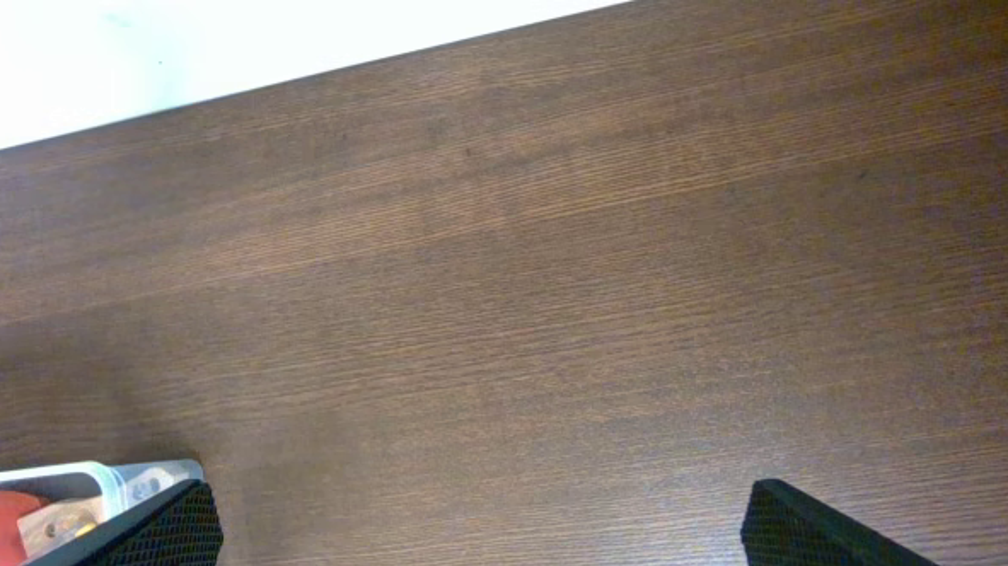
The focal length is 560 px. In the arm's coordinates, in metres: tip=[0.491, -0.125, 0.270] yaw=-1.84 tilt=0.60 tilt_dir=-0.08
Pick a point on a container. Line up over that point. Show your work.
Container: at (135, 486)
Going straight down, the gripper lands at: (526, 422)
Error right in the picture ≈ -0.238 m
Error up in the picture ≈ -0.041 m
Picture right, in the arm's axes = (cos(yaw), sin(yaw)) = (cos(-1.84), sin(-1.84)) = (-0.266, -0.964)
Picture up, in the arm's axes = (-sin(yaw), cos(yaw)) = (0.964, -0.266)
Move = error right * picture right + error up * picture up = -0.238 * (-0.266, -0.964) + (-0.041) * (0.964, -0.266) = (0.024, 0.240) m
Target = tip + move = (0.491, -0.125) + (0.024, 0.240) = (0.515, 0.115) m
Distance to move = sqrt(0.024^2 + 0.240^2) = 0.241 m
Already lined up (within 0.02 m)? 0.241 >= 0.02, so no
